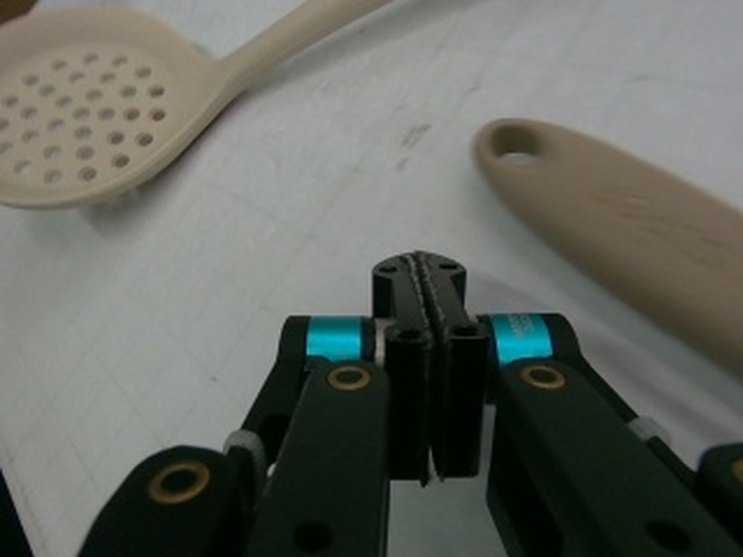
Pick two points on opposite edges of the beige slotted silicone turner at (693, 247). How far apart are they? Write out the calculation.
Actual size ≈ 2.6 cm
Endpoints: (650, 314), (721, 205)
Apparent size = √((721 − 650)² + (314 − 205)²) = 130 px
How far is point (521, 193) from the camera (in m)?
0.114
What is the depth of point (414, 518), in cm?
9.6
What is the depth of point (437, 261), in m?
0.097
